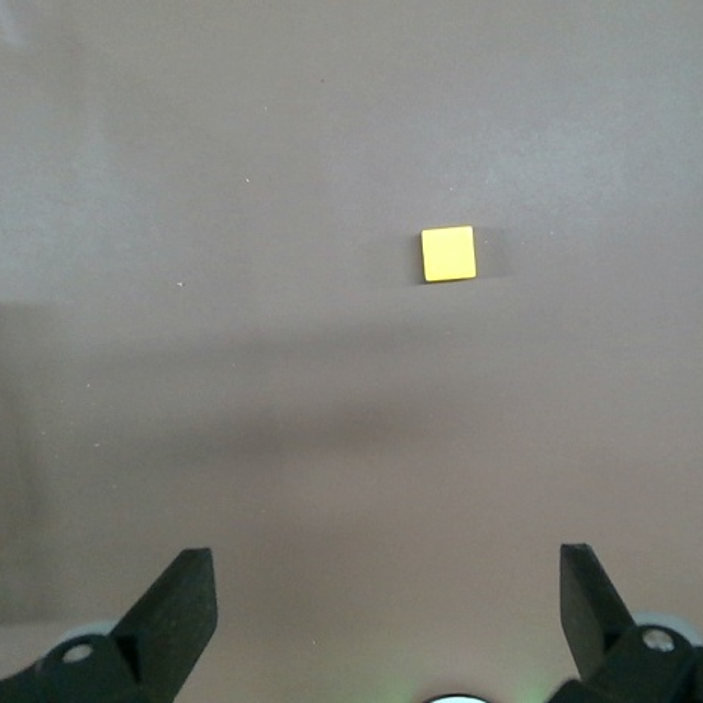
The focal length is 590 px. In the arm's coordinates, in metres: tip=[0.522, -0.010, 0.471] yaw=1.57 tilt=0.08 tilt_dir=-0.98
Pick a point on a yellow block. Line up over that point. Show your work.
Yellow block: at (447, 247)
Going straight down, the gripper lands at: (442, 325)
Gap right in the picture: about 0.007 m
Gap up in the picture: about 0.083 m
Picture right, in the arm's axes = (cos(yaw), sin(yaw)) = (cos(1.57), sin(1.57)) = (0.001, 1.000)
Picture up, in the arm's axes = (-sin(yaw), cos(yaw)) = (-1.000, 0.001)
Move = gap right * picture right + gap up * picture up = 0.007 * (0.001, 1.000) + 0.083 * (-1.000, 0.001) = (-0.083, 0.007) m
Target = tip + move = (0.522, -0.010) + (-0.083, 0.007) = (0.439, -0.003) m
Distance to move = sqrt((-0.083)^2 + 0.007^2) = 0.083 m
Lined up before moving (within 0.02 m)? 0.083 >= 0.02, so no
